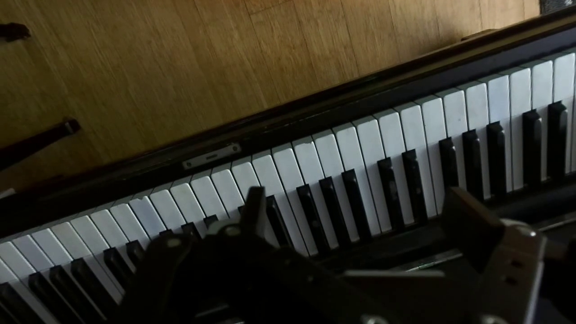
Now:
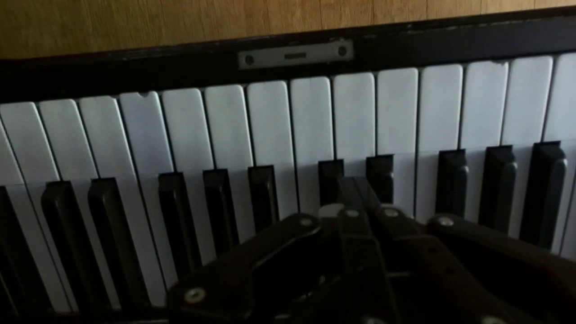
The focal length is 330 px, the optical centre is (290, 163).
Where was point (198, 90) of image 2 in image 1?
[166, 189]
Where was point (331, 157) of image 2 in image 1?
[243, 204]
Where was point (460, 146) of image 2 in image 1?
[305, 183]
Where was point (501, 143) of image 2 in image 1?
[325, 177]
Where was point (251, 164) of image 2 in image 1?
[204, 217]
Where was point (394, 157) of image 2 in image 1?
[275, 196]
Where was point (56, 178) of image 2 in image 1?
[107, 247]
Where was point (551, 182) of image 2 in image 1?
[352, 190]
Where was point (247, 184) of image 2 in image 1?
[205, 227]
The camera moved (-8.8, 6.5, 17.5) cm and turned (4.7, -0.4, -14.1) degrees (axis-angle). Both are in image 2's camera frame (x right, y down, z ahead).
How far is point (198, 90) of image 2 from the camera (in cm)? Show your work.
Same point in image 1: (166, 189)
Lens distortion: small
Without the rotation = (166, 189) rotated by (-4.7, 0.4, 14.1) degrees = (162, 185)
Disparity in y = 185 - 90 = 95 px
Pixels from centre = 185 - 163 = 22 px
Depth = (focal length × move down - pixels from centre × move ahead) / disparity = (330 × 6.5 - 22 × 17.5) / 95 = (2145 - 385) / 95 = 1760 / 95 = 18.5 cm
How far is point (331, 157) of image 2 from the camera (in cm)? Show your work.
Same point in image 1: (243, 204)
Lens distortion: small
Without the rotation = (243, 204) rotated by (-4.7, 0.4, 14.1) degrees = (233, 219)
Disparity in x = 233 - 331 = -98 px
Pixels from centre = 233 - 290 = -57 px
Depth = (focal length × move right - pixels from centre × move ahead) / disparity = (330 × (-8.8) - (-57) × 17.5) / (-98) = (-2904 - (-997.5)) / (-98) = -1906.5 / (-98) = 19.5 cm
